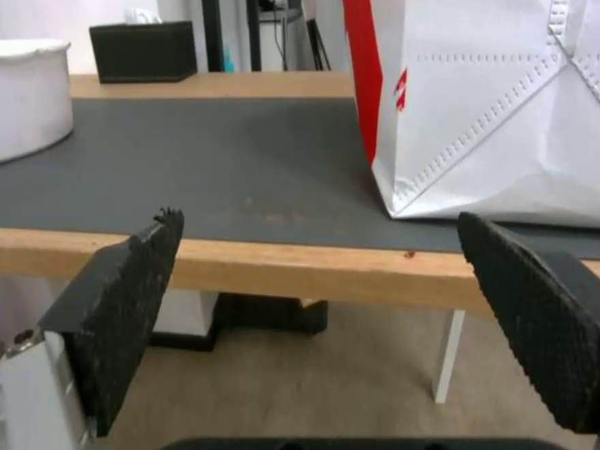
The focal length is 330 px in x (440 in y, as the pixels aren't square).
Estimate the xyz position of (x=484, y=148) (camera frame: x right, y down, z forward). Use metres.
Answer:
(0.140, -0.043, 0.252)

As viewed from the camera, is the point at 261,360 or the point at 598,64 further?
the point at 261,360

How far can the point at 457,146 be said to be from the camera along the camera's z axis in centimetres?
25.6

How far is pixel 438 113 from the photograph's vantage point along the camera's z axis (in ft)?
0.83

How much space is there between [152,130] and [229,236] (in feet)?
0.99

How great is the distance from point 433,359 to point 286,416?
0.57m

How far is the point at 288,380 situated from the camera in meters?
1.19

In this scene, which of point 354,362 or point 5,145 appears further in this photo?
point 354,362

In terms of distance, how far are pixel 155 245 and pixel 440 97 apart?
0.22m

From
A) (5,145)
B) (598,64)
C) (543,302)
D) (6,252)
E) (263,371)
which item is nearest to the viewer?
(543,302)

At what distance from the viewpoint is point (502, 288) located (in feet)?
0.33

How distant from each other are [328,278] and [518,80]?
17.2 cm

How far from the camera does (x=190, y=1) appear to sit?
1.04m

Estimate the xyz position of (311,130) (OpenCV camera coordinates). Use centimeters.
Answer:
(1.8, -10.3, 48.6)

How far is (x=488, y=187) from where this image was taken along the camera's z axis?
26.0cm

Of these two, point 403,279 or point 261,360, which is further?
point 261,360

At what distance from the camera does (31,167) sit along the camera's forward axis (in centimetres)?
41.4

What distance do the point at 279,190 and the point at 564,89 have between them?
23.8cm

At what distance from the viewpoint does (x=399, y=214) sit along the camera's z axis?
0.932ft

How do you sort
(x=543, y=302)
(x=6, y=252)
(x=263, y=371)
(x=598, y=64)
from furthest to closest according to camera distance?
1. (x=263, y=371)
2. (x=6, y=252)
3. (x=598, y=64)
4. (x=543, y=302)

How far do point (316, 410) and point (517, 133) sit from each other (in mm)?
1013

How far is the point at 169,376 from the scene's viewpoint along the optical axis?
1.22 meters

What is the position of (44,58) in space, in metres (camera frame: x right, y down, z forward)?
(-0.317, -0.155, 0.406)
